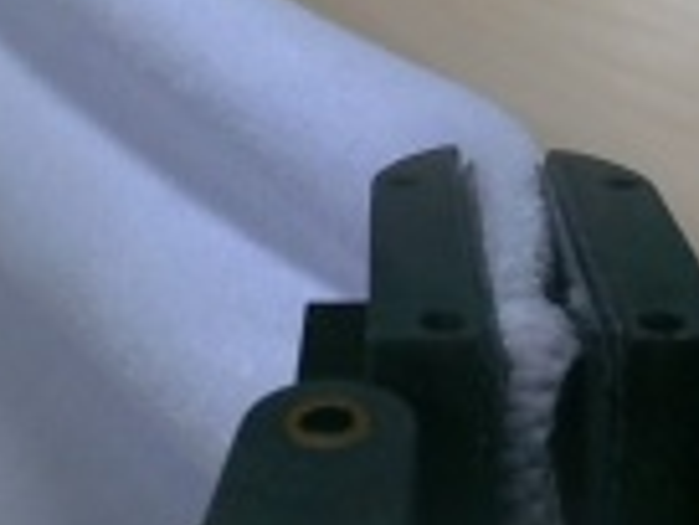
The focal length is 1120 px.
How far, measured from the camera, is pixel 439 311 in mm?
78

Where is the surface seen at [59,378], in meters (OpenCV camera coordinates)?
(-0.077, 0.031, 0.308)

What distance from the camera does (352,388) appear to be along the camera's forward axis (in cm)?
7.2

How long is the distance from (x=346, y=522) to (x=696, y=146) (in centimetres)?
27.4

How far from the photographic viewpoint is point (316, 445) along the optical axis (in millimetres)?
67

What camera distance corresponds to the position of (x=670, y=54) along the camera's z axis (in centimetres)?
34.0

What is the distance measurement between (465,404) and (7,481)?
238 millimetres

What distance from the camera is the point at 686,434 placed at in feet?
0.251

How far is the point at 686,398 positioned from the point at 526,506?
0.016 metres

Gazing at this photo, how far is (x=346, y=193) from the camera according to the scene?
113mm

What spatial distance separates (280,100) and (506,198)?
0.116ft

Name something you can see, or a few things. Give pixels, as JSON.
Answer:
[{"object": "cloth", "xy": [64, 146]}]

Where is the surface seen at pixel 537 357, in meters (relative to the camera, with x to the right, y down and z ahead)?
(0.015, 0.007, 0.086)

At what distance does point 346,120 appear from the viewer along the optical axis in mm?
114

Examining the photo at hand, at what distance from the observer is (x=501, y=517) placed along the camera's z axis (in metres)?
0.084
